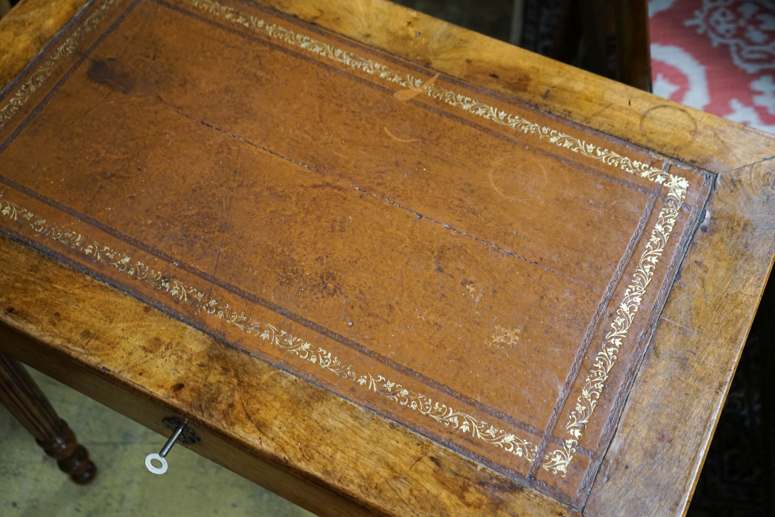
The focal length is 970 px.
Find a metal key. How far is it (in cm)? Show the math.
Position in the image: (169, 445)
Edges: (149, 470), (185, 422)
Apparent size = sqrt((185 - 149)^2 + (470 - 422)^2) = 60 px
Actual size ≈ 4.3 cm
Depth = focal length * actual size / apparent size = 970 * 4.3 / 60 = 69.5 cm
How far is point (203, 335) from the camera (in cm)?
69.3
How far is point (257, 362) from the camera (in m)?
0.687
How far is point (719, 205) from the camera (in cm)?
75.2
